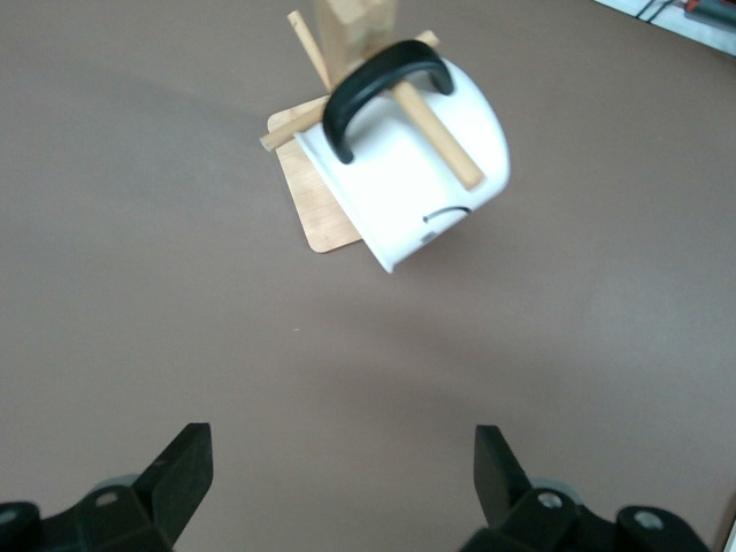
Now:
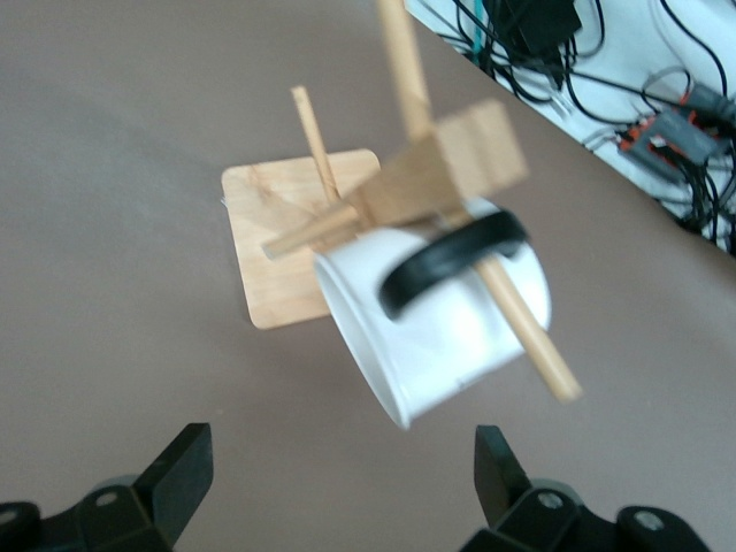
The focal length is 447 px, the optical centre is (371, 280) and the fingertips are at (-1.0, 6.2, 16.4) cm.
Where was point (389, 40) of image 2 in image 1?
out of view
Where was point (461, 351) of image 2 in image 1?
[419, 190]
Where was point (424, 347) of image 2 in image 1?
[381, 187]
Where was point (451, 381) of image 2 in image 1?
[420, 222]
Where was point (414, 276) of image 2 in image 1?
[339, 110]
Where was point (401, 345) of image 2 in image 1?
[359, 186]
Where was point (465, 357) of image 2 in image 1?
[425, 196]
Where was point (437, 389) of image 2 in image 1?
[409, 234]
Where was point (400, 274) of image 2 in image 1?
[329, 110]
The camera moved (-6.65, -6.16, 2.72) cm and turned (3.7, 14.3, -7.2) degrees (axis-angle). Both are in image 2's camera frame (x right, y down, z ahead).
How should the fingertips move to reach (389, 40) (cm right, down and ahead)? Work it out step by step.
In image 1: out of view, so can't triangulate
Depth ≈ 15.5 cm
Right of the camera = (x − centre x) × depth ÷ focal length = (389 − 371) × 15.5 ÷ 447 = 0.6 cm
Down from the camera = (y − centre y) × depth ÷ focal length = (40 − 280) × 15.5 ÷ 447 = -8.3 cm
From the fingertips = (right, down, depth) − fingertips = (0.6, -8.3, 15.5) − (-1.0, 6.2, 16.4) = (1.6, -14.5, -0.9) cm
Between the fingers? no
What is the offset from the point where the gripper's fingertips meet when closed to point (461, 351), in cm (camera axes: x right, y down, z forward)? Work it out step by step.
In image 1: (419, 190)
Lens distortion: small
Corrected for the turn = (419, 190) rotated by (-3.7, -14.3, 7.2) degrees = (316, 219)
Shift in x = 316 − 461 = -145 px
Pixels from centre = 316 − 371 = -55 px
Depth = (focal length × move right − pixels from centre × move ahead) ÷ shift = (447 × (-6.65) − (-55) × 2.72) ÷ (-145) = (-2972.55 − (-149.6)) ÷ (-145) = -2822.95 ÷ (-145) = 19.5 cm
Right of the camera = (x − centre x) × depth ÷ focal length = (461 − 371) × 19.5 ÷ 447 = 3.9 cm
Down from the camera = (y − centre y) × depth ÷ focal length = (351 − 280) × 19.5 ÷ 447 = 3.1 cm
From the fingertips = (right, down, depth) − fingertips = (3.9, 3.1, 19.5) − (-1.0, 6.2, 16.4) = (4.9, -3.1, 3.1) cm
Between the fingers? no
